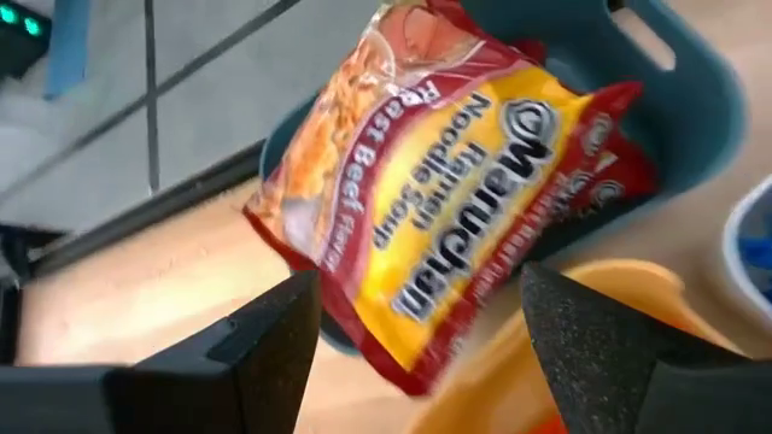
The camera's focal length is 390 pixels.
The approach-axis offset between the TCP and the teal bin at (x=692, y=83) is 6.7 cm.
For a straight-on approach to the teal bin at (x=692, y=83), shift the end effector 11.0 cm to the right and 5.2 cm up.
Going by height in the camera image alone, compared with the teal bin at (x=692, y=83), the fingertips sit lower.
